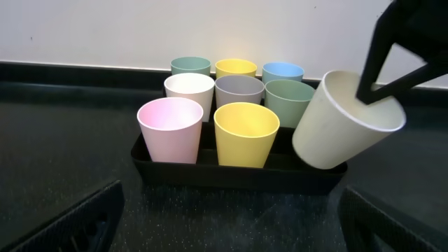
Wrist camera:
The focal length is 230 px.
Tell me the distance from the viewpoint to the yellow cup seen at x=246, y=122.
30.3 cm
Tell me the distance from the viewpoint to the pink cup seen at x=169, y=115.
29.9 cm
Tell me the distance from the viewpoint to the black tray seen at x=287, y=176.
26.1 cm
